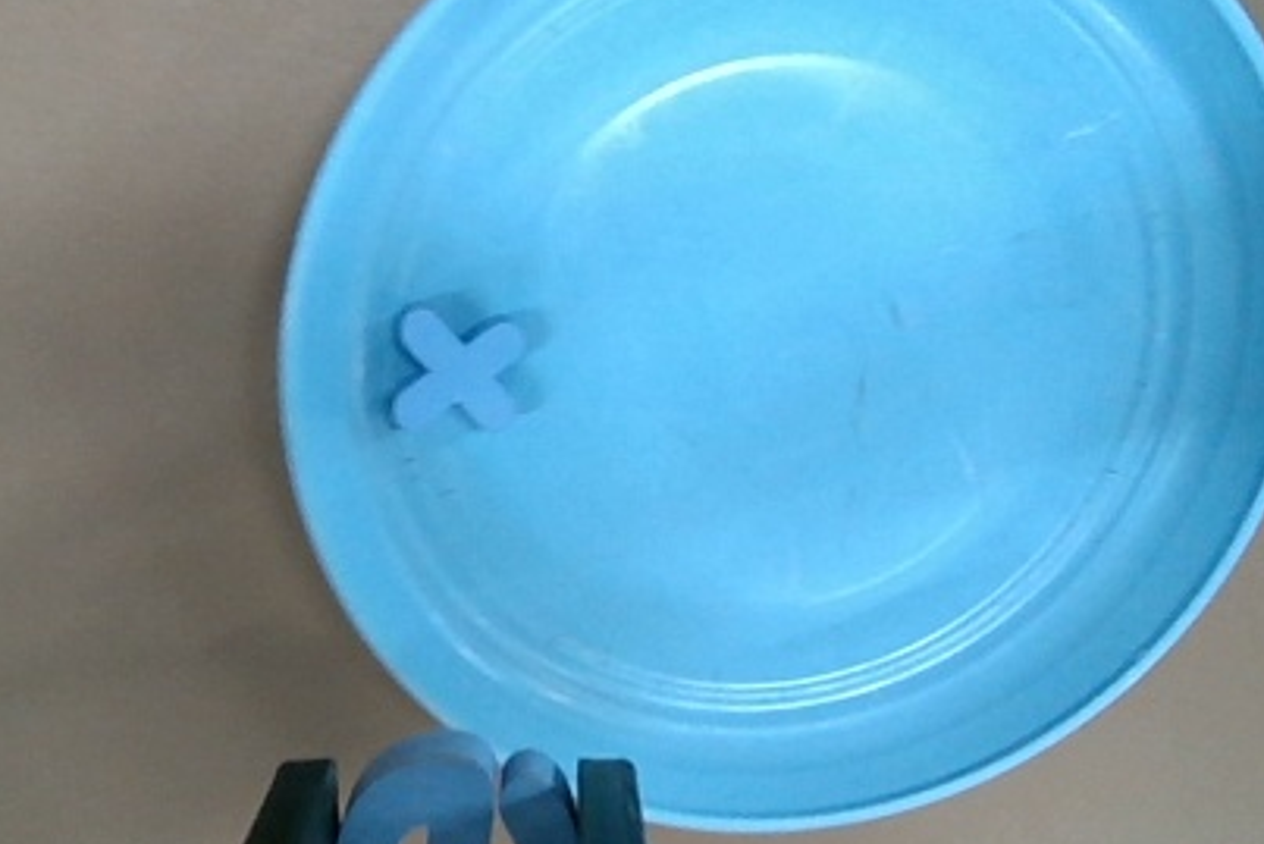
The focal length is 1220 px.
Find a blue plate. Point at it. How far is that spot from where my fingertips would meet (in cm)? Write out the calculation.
Where the fingertips would meet: at (453, 829), depth ≈ 16.4 cm
Blue plate: at (801, 305), depth ≈ 24.3 cm
Ahead = object depth - fingertip depth = 24.3 - 16.4 = 7.9 cm
Right of the fingertips ≈ 6.4 cm
Down from the fingertips ≈ -7.6 cm
Distance = √(ahead² + right² + down²) = √(7.9² + 6.4² + (-7.6)²) = 12.7 cm
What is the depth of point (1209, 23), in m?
0.215
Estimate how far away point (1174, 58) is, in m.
0.221
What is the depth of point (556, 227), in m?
0.234
